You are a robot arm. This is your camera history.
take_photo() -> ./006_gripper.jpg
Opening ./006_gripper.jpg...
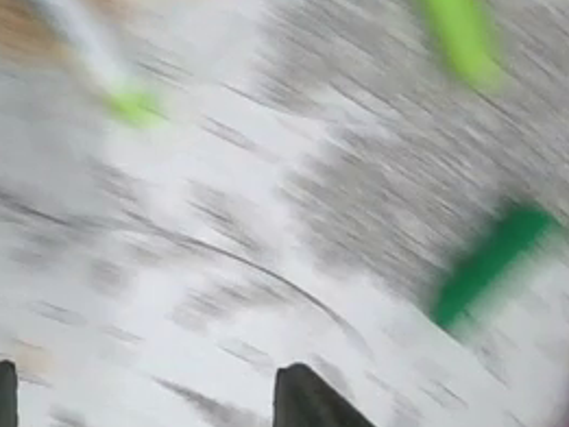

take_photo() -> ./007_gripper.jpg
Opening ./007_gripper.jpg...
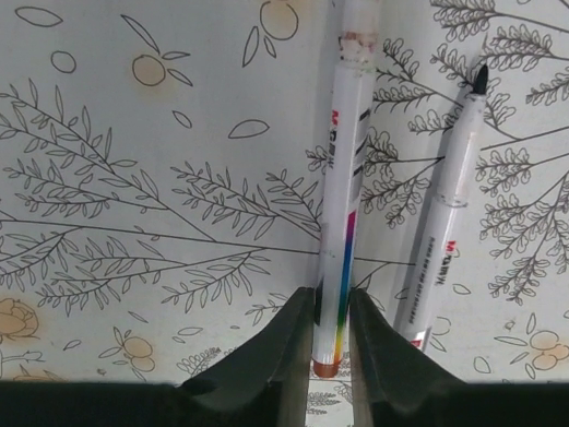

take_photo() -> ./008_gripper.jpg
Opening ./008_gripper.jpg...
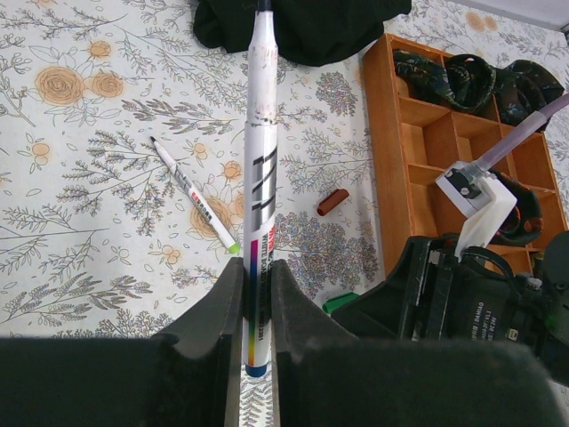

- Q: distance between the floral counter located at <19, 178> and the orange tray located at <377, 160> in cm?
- Roughly 36.6 cm.
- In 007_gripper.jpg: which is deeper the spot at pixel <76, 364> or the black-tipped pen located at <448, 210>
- The spot at pixel <76, 364>.
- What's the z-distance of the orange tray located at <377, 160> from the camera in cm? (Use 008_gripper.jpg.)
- Roughly 46.1 cm.
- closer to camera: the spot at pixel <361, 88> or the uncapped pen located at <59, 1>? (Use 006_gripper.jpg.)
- The uncapped pen located at <59, 1>.
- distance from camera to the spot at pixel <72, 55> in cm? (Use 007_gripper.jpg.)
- Roughly 13.1 cm.
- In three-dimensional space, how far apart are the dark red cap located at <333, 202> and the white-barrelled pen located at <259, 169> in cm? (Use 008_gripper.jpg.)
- Roughly 30.8 cm.
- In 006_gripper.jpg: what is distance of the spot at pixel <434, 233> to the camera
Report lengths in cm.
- Roughly 25.9 cm.
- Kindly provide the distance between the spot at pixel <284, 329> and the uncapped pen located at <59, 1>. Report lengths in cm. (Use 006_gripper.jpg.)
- Roughly 10.3 cm.
